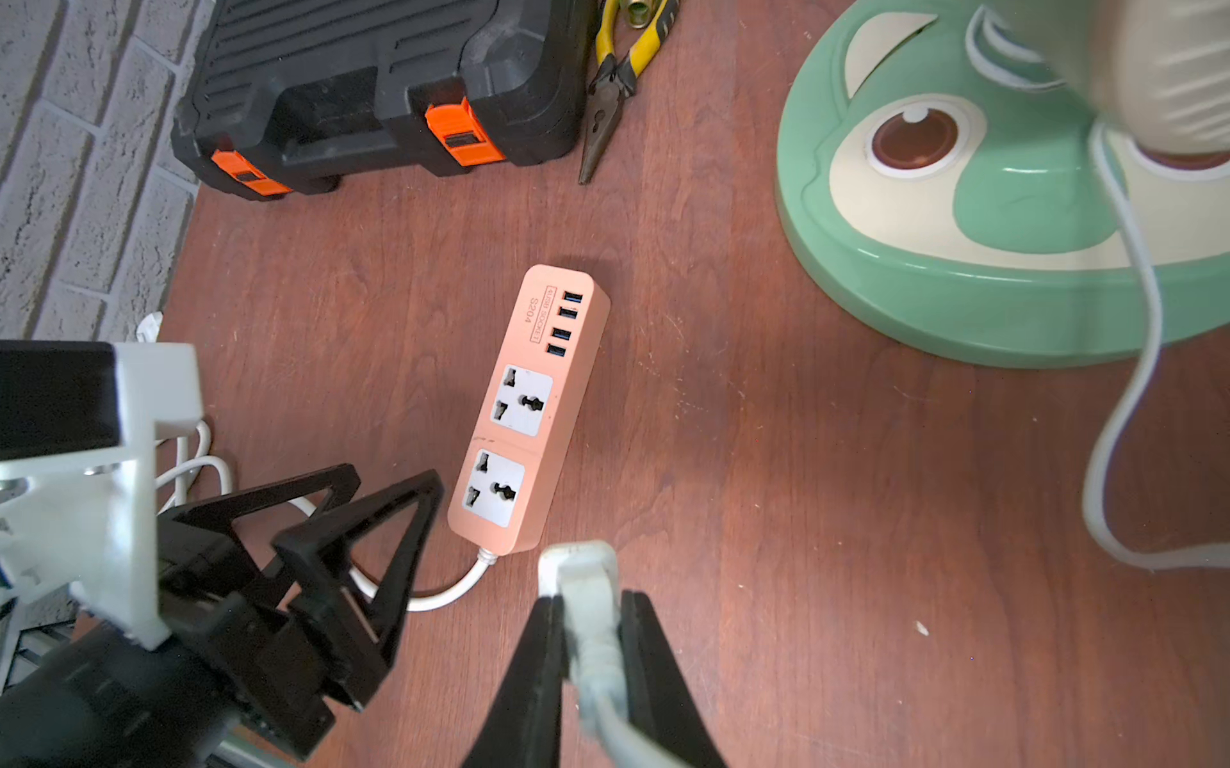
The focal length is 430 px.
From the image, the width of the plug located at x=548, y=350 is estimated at 57 mm.
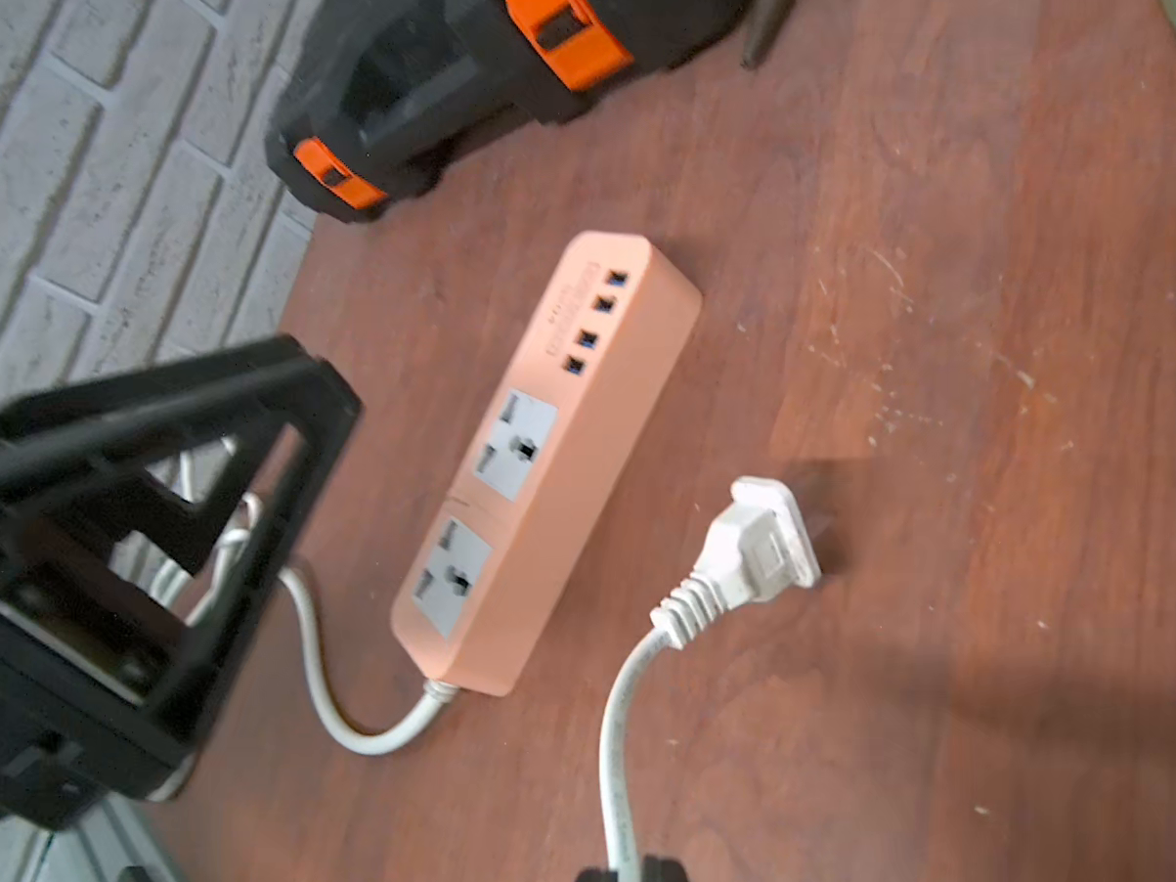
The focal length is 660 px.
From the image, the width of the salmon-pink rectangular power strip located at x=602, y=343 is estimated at 55 mm.
